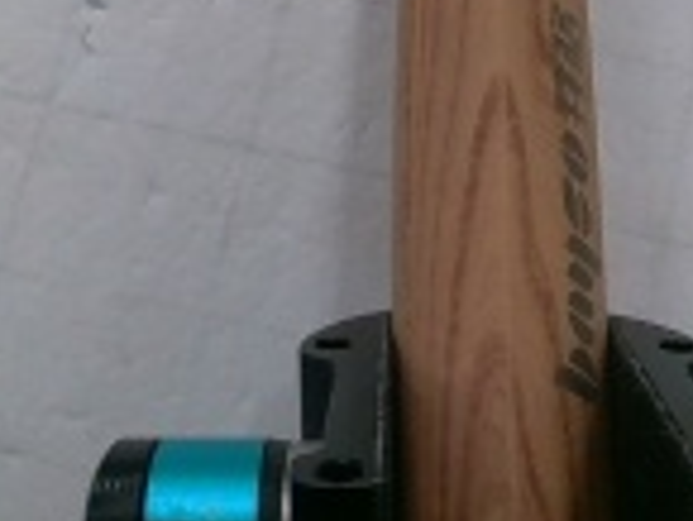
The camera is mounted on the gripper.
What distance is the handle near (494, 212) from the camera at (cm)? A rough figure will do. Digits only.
8
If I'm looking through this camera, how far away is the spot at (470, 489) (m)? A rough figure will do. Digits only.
0.08
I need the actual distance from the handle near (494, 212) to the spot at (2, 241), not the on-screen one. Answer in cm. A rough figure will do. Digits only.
6
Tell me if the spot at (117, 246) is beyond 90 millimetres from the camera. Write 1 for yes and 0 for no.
1
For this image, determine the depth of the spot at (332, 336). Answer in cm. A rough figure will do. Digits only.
9
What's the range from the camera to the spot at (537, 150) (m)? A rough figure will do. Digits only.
0.09
